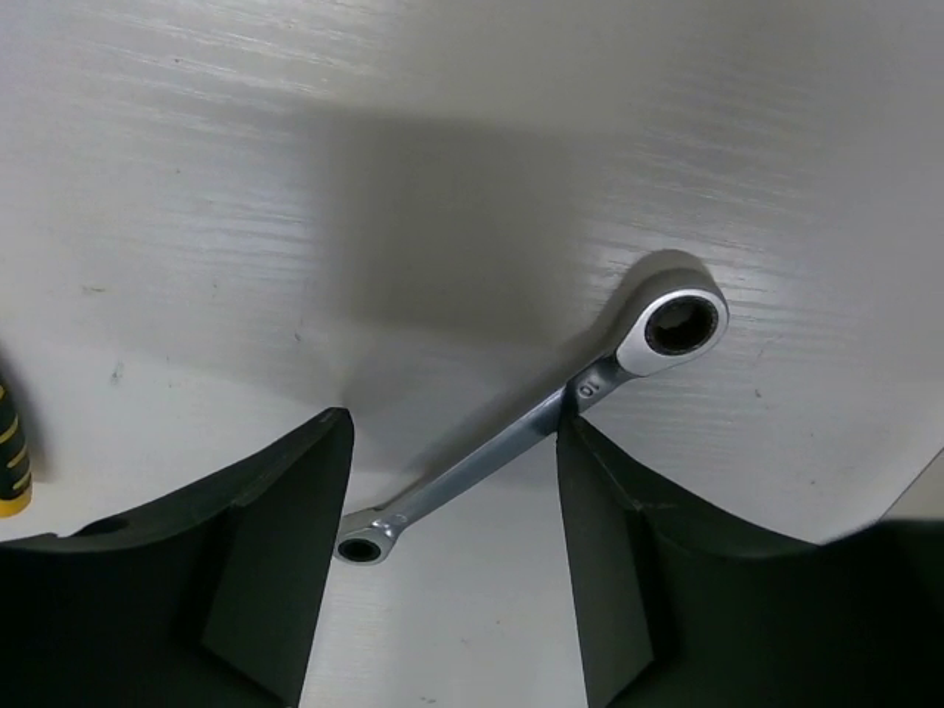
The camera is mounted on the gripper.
[request] To grab the yellow-and-dark handle, do I steer left or right?
[reply] left
[request] How far away does the yellow-and-dark handle sit from the point where this was shot?
[reply] 5.9in
